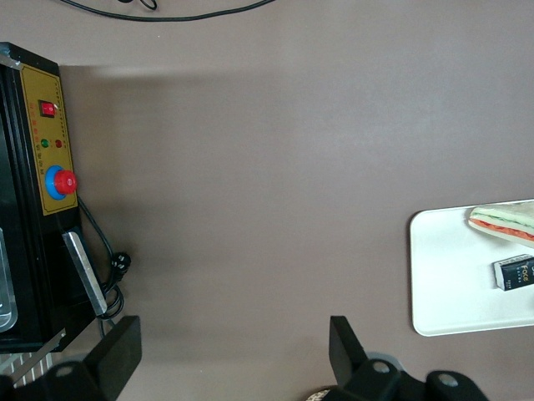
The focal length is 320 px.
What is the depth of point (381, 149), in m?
0.59
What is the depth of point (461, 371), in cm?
66.3
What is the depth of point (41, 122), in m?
0.47
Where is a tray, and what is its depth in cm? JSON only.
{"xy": [456, 296], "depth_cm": 63.5}
